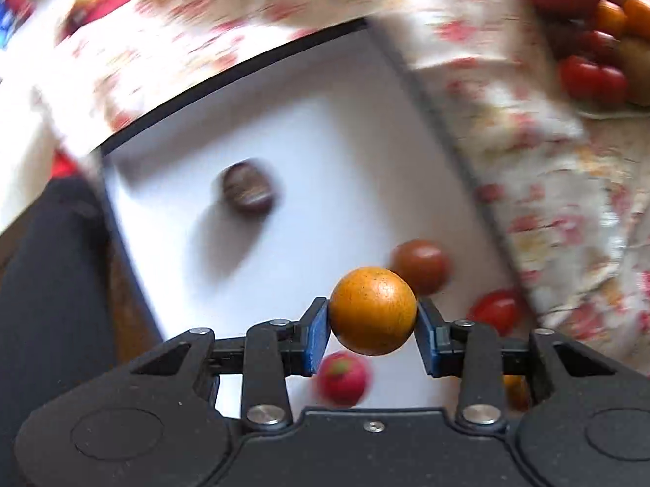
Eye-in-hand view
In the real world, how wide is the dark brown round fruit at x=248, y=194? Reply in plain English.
My estimate is 3.2 cm.
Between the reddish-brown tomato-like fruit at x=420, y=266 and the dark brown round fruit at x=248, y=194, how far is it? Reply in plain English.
Close to 11.1 cm.
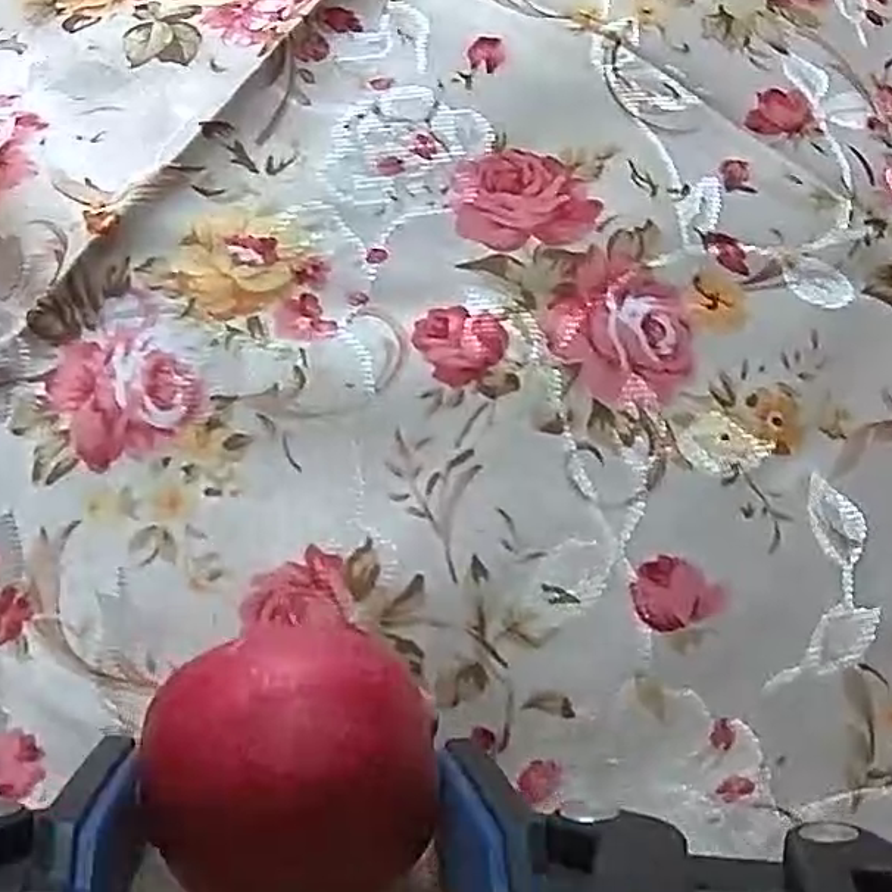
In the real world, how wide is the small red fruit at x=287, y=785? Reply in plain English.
My estimate is 3.7 cm.
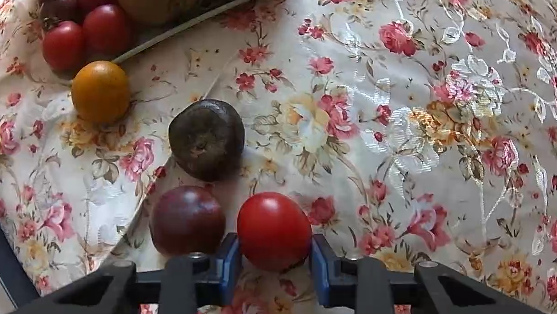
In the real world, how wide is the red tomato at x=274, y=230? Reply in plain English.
My estimate is 2.8 cm.
